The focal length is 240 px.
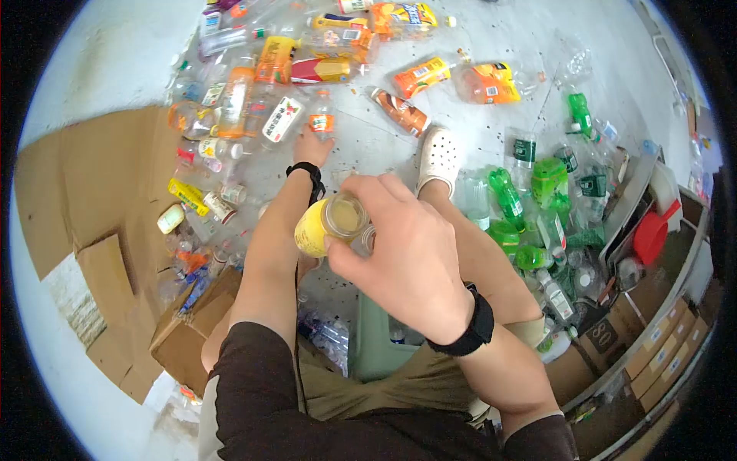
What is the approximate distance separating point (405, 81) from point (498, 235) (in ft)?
1.461

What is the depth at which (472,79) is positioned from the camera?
0.416 m

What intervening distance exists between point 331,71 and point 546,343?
3.436 feet

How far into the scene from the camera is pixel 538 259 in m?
0.529

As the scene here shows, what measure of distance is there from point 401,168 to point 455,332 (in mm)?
487

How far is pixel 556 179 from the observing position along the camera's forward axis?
1.601 ft

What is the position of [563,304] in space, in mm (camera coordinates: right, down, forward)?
(600, 247, 514)

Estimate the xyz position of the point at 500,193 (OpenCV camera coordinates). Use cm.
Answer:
(34.9, -8.5, 55.8)

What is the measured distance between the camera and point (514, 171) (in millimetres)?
543

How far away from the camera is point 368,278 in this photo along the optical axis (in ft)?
0.539

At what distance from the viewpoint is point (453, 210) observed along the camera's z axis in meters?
0.456

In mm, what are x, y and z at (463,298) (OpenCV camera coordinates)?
(71, 55, 163)

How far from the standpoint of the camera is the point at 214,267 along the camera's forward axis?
68.0 cm

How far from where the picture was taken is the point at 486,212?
1.840 feet

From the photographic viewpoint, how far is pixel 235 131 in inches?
17.84

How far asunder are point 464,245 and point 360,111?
0.393m

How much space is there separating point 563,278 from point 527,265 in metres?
0.183

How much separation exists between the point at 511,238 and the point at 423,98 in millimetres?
428
